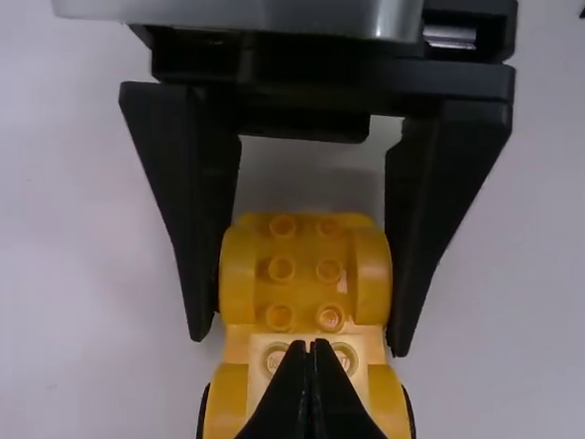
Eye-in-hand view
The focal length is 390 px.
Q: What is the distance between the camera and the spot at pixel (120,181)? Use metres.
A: The spot at pixel (120,181) sits about 0.167 metres away.
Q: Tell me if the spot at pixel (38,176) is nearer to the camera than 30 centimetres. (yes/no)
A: Yes.
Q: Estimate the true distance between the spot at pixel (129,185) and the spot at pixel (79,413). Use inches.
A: I get 3.4 inches.
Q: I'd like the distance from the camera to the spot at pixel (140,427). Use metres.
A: Somewhere near 0.125 metres.
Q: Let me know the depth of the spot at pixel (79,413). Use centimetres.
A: That's 12.7 centimetres.
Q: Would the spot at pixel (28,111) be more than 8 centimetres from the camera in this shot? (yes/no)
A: Yes.
